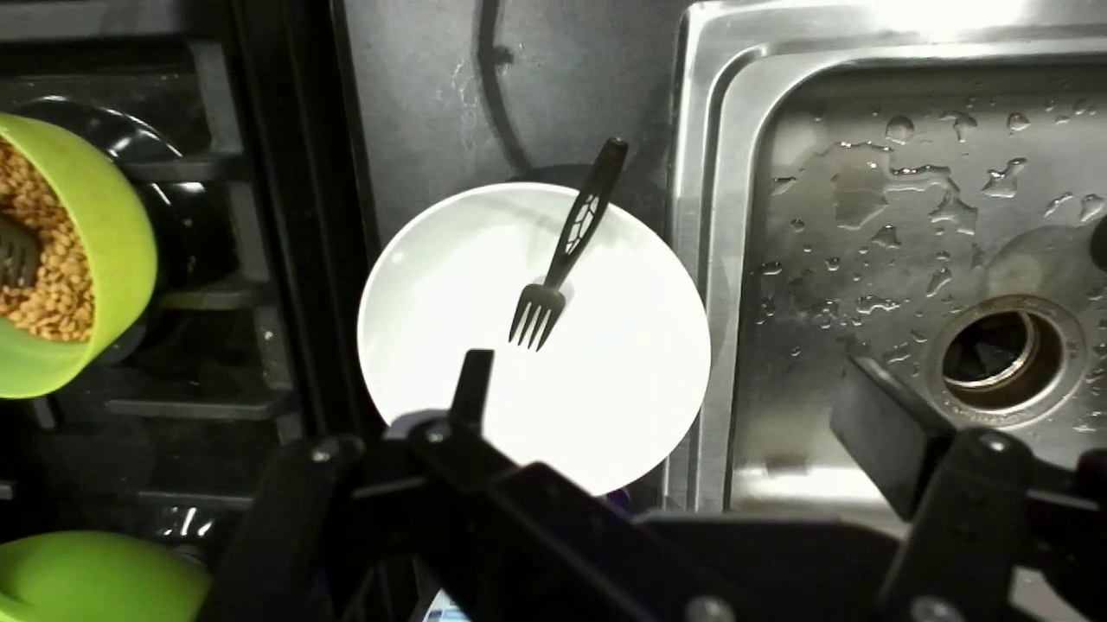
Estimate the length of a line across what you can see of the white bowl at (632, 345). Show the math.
Actual size ≈ 17.7 cm
Opposite edges: (373, 267), (707, 383)
Apparent size = √((707 − 373)² + (383 − 267)²) = 354 px
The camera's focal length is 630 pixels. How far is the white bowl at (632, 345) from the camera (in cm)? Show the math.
Distance from the camera = focal length × actual size ÷ apparent size = 630 × 17.7 ÷ 354 = 31.5 cm
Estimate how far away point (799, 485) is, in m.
0.562
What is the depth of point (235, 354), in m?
0.388
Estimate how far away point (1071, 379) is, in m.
0.513
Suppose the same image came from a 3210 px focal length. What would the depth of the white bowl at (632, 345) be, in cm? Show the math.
Distance from the camera = focal length × actual size ÷ apparent size = 3210 × 17.7 ÷ 354 = 160.5 cm
